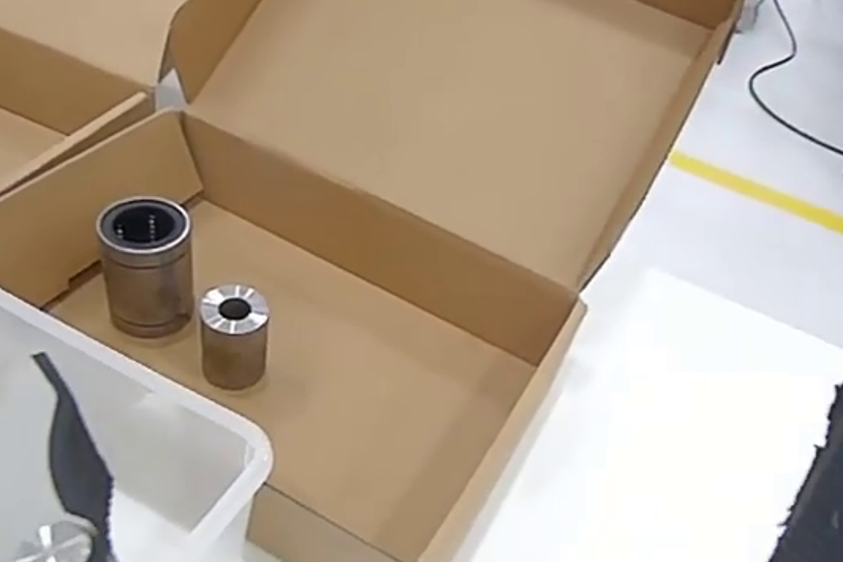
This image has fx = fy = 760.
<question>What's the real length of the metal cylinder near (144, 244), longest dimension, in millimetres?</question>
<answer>83 mm</answer>
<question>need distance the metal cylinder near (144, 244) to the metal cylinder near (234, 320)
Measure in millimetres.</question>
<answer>77 mm</answer>
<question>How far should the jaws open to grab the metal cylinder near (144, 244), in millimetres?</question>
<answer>47 mm</answer>
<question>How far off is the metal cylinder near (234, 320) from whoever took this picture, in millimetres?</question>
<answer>435 mm</answer>
